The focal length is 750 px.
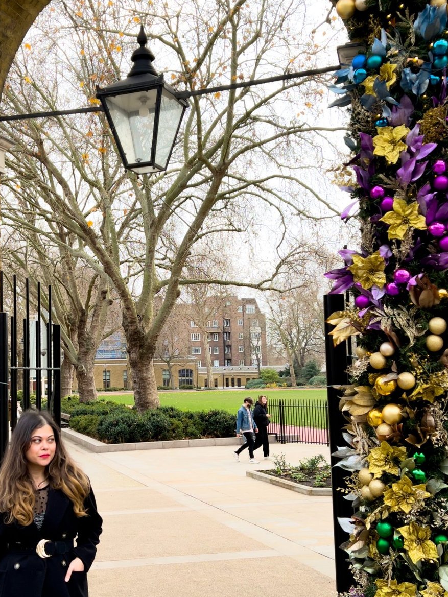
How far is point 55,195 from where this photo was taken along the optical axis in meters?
19.7

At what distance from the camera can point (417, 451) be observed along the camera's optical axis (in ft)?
11.8

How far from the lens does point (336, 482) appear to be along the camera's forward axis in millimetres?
4060

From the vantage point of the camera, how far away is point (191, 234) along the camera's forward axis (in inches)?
763

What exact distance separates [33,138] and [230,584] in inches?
547

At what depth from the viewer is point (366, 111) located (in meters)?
3.74

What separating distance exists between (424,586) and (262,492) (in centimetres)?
1000

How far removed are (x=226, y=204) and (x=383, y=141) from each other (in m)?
16.8

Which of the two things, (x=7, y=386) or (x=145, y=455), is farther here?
(x=145, y=455)

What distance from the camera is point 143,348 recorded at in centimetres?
2156

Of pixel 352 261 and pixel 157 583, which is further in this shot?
pixel 157 583

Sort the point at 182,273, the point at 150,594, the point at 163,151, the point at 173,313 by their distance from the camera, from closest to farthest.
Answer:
the point at 163,151
the point at 150,594
the point at 182,273
the point at 173,313

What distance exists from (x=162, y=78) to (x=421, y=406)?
7.71 feet

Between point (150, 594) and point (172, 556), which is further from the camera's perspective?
point (172, 556)

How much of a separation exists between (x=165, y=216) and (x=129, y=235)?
244 inches

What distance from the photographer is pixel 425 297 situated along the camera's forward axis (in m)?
3.55

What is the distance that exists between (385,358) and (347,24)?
1.68 metres

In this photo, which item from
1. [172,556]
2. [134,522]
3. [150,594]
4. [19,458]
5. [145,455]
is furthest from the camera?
[145,455]

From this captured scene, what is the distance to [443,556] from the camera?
3512mm

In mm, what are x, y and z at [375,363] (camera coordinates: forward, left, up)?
(3594, -706, -310)

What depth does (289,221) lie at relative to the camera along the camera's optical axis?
1972cm

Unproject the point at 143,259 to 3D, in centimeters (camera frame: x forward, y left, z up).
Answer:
(2420, 263, 125)

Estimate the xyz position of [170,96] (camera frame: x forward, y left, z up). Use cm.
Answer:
(452, 33, 121)
